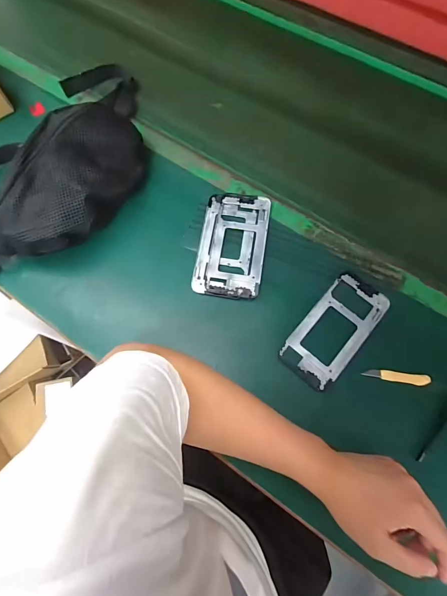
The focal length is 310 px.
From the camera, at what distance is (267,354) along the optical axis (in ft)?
1.34

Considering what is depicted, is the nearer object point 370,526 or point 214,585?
point 214,585

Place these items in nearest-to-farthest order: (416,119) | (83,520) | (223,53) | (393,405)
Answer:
1. (83,520)
2. (393,405)
3. (416,119)
4. (223,53)

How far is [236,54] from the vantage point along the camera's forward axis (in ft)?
2.00

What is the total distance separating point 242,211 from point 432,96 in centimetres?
33.7

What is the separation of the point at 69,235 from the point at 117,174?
113 millimetres

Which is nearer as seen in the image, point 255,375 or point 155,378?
point 155,378

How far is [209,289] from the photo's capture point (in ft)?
1.39

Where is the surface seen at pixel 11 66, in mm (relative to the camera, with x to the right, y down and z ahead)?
(-374, -408, 513)

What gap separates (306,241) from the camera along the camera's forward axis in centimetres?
45.4

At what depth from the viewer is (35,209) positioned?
0.38m

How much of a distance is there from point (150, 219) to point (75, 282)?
0.14 metres

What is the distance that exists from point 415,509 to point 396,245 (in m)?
0.38

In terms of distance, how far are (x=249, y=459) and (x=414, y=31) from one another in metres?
0.77

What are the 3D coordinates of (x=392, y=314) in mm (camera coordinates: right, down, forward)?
(224, 21, 417)

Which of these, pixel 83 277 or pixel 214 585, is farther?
pixel 83 277

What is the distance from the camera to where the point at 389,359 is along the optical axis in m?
0.41

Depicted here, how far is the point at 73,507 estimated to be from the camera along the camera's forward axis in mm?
126

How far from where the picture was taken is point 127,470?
0.16m

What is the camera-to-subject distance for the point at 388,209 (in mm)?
529

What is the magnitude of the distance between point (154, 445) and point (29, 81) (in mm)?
633

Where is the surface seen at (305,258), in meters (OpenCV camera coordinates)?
(0.118, -0.058, 0.451)

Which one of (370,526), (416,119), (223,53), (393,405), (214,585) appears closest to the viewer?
(214,585)
